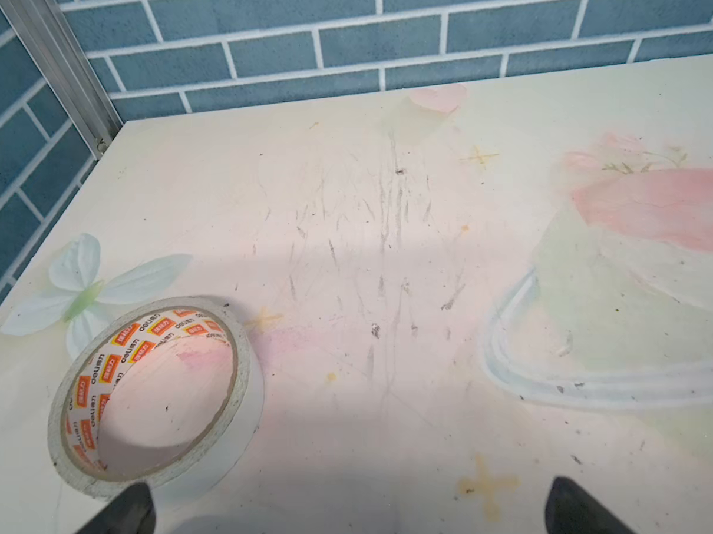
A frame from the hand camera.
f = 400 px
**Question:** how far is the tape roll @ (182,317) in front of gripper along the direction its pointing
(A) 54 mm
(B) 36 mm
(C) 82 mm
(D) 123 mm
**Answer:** (D) 123 mm

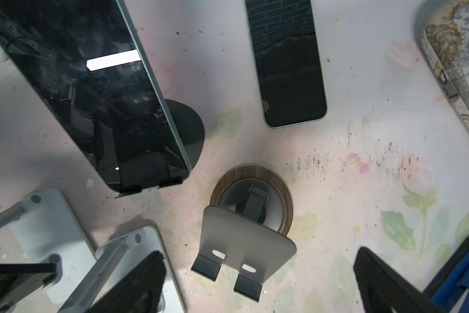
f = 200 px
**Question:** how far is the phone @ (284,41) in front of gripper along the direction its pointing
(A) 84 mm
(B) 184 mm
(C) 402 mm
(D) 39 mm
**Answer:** (B) 184 mm

